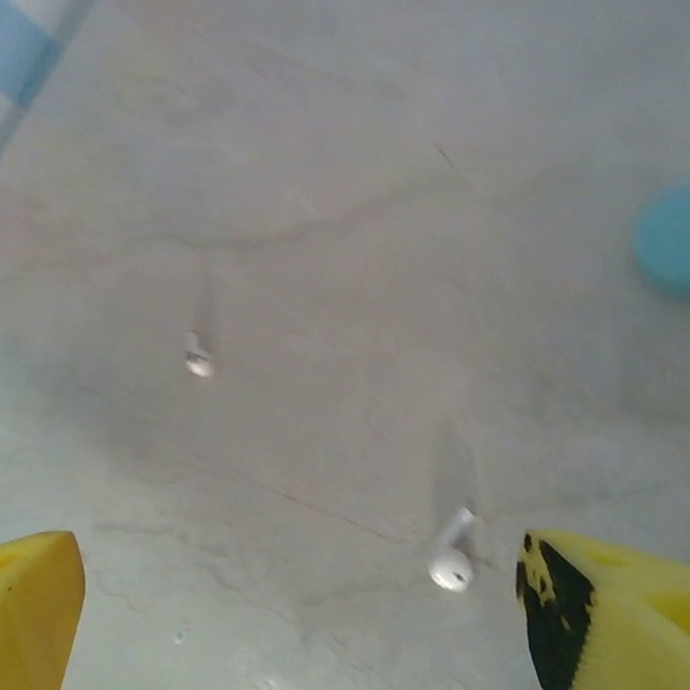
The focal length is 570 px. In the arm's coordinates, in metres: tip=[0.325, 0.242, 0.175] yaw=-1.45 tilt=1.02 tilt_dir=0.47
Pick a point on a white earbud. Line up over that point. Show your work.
White earbud: pixel (450, 567)
Where the gripper would land: (500, 598)
Offset right in the picture: about -0.015 m
Offset up in the picture: about 0.012 m
Picture right, in the arm's axes = (cos(yaw), sin(yaw)) = (cos(-1.45), sin(-1.45)) = (0.121, -0.993)
Picture up, in the arm's axes = (-sin(yaw), cos(yaw)) = (0.993, 0.121)
Move = offset right * picture right + offset up * picture up = -0.015 * (0.121, -0.993) + 0.012 * (0.993, 0.121) = (0.010, 0.016) m
Target = tip + move = (0.325, 0.242) + (0.010, 0.016) = (0.335, 0.258) m
Distance to move = sqrt(0.010^2 + 0.016^2) = 0.019 m
Already lined up (within 0.02 m)? 0.019 < 0.02, so yes
